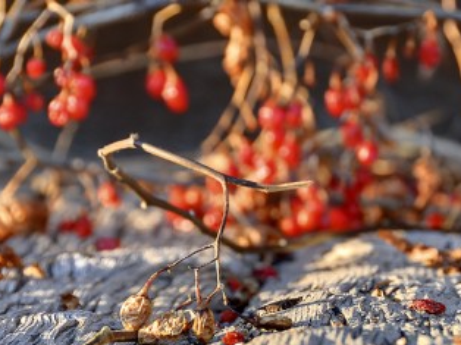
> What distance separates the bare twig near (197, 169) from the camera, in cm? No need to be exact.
Around 27 cm.
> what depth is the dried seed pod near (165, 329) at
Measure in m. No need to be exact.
Around 0.27 m.
